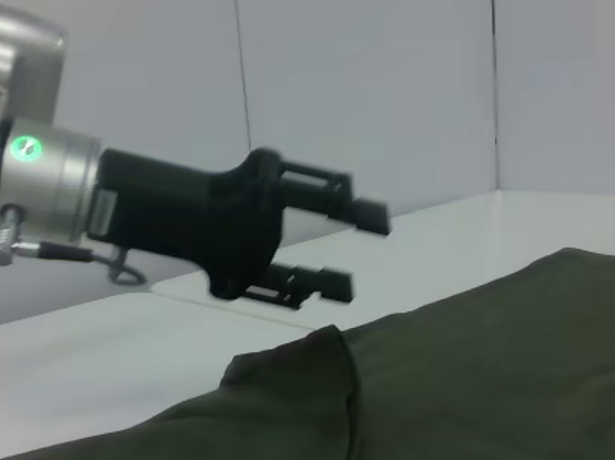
How far from the spot at pixel <69, 230> is the spot at pixel <362, 25>?
A) 71.9 cm
B) 135.8 cm
-> A
From this vantage point, how far off is the spot at pixel <362, 25>?
A) 39.3 cm
B) 114.5 cm
C) 195.5 cm
D) 67.1 cm
-> B
What's the as-the-crow-flies distance from the spot at pixel <154, 50> to the spot at pixel <254, 78>?
A) 24.2 cm
B) 13.3 cm
-> B
is the camera less than 180 cm away from the spot at pixel <154, 50>
A) No
B) Yes
-> B
What's the range from the camera to the spot at pixel <69, 230>?
A) 17.2 cm
B) 50.1 cm
C) 29.4 cm
D) 10.1 cm
-> B
